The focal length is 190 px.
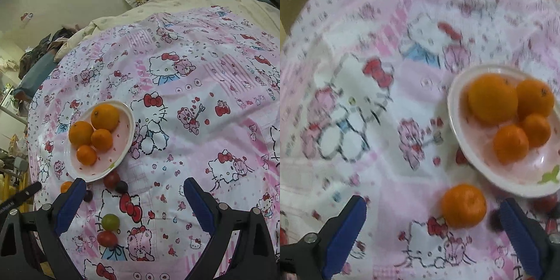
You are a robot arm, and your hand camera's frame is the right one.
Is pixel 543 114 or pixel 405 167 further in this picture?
pixel 543 114

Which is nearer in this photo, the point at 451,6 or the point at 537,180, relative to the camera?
the point at 537,180

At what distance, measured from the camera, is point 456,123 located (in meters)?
0.201

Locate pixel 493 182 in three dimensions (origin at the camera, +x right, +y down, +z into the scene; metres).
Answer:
(0.071, 0.041, 0.173)

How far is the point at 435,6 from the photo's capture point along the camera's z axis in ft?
0.989

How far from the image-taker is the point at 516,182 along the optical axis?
7.41 inches

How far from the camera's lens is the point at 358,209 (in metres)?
0.101

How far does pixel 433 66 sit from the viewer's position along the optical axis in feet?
0.790

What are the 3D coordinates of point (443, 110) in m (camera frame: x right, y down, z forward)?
(0.028, -0.035, 0.222)

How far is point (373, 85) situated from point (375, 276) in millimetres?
194

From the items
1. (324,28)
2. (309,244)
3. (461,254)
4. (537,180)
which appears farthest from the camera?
(324,28)

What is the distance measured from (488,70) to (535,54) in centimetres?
16.1

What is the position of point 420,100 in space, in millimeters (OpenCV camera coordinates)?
(1, -45, 218)

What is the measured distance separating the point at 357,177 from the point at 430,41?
0.220 meters

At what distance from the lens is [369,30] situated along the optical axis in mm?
244

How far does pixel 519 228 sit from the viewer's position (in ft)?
0.255

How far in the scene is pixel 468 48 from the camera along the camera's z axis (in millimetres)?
269

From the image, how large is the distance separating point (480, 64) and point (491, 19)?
0.598ft

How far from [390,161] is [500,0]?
1.467 feet

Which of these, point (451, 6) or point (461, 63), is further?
point (451, 6)

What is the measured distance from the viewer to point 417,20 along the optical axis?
0.278 meters

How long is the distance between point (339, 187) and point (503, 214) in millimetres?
135

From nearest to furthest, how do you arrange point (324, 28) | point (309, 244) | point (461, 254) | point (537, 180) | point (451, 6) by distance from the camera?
point (309, 244)
point (461, 254)
point (537, 180)
point (324, 28)
point (451, 6)
